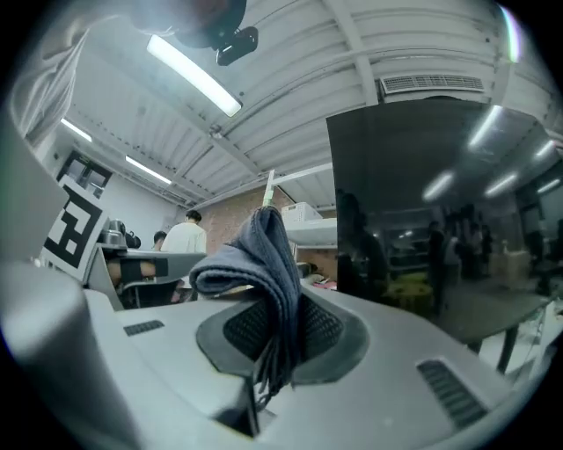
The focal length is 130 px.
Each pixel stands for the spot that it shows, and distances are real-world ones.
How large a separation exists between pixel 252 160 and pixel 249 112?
0.939m

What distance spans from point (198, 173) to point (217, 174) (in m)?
0.559

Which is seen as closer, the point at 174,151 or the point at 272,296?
the point at 272,296

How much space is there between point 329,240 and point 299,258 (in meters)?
0.464

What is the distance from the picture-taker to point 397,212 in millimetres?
240

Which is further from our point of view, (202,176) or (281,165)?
(202,176)

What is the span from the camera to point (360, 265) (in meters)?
0.255

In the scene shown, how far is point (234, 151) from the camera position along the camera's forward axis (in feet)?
6.489

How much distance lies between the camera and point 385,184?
266 mm

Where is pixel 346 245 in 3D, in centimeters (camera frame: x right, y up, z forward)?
(13.9, -5.5, 28.3)

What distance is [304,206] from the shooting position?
3.357 ft

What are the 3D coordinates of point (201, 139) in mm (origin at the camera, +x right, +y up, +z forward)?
(-1434, 1413, 1851)

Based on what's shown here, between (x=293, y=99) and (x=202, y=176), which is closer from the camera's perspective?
(x=293, y=99)

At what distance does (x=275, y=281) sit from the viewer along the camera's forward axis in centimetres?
9.0

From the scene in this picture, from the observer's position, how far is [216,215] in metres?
2.949

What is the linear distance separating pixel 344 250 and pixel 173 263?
0.324m

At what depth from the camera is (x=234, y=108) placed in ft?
3.418

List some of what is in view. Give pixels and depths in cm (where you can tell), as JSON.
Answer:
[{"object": "TV screen", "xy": [440, 211]}, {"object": "cloth", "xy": [263, 272], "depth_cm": 8.9}]
